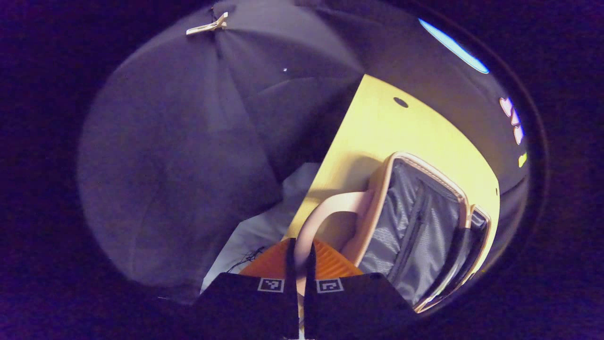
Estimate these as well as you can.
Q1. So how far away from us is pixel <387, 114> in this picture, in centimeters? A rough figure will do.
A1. 31 cm

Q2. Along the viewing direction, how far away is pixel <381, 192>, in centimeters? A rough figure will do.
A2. 14 cm

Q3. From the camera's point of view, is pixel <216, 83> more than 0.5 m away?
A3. no

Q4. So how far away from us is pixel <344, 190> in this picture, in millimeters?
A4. 225 mm

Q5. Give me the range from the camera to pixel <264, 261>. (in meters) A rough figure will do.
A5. 0.09 m

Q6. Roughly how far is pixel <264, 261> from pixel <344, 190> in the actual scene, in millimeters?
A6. 170 mm

